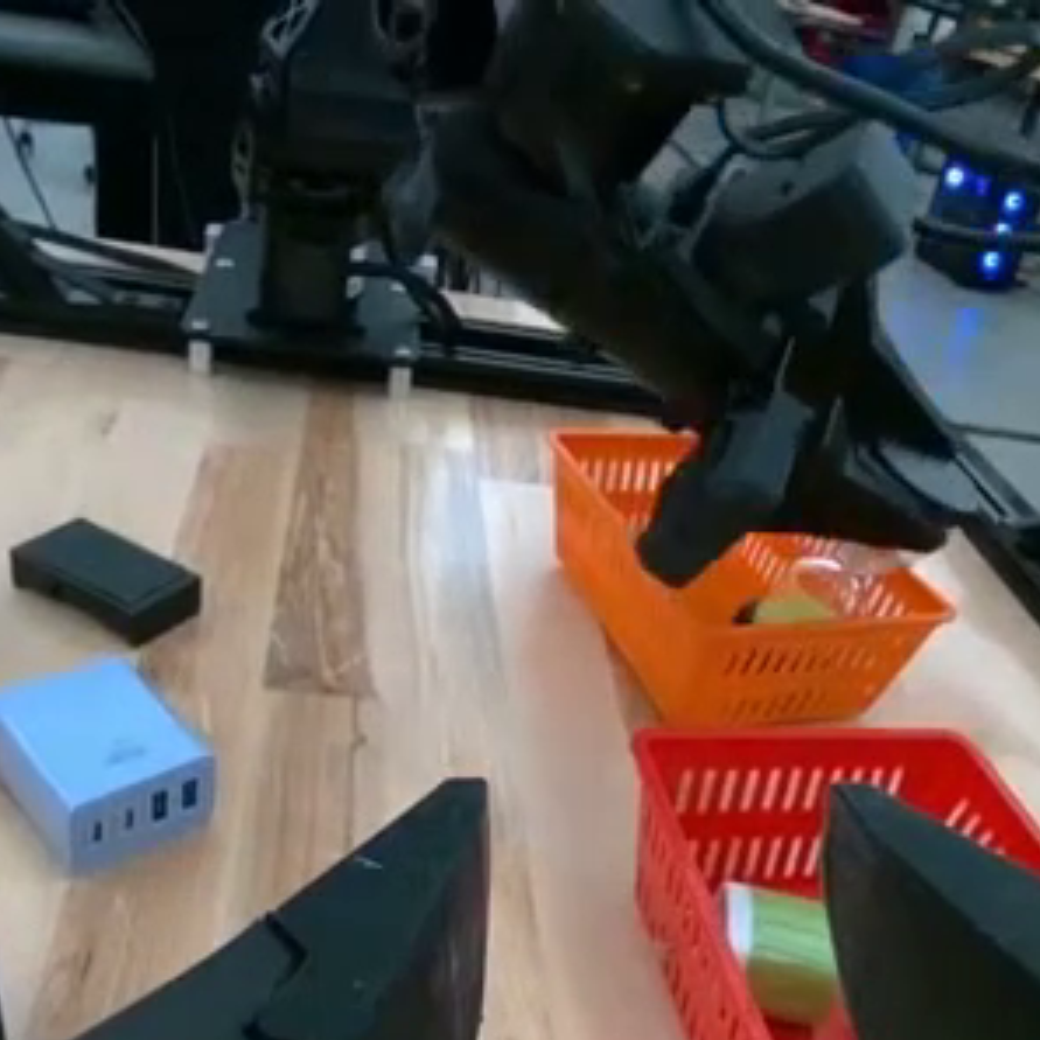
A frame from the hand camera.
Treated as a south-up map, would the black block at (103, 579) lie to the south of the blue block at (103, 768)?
yes

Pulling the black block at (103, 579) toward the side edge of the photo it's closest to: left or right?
left

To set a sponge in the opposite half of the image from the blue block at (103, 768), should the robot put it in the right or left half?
right

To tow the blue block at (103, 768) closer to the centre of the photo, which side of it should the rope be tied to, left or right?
right

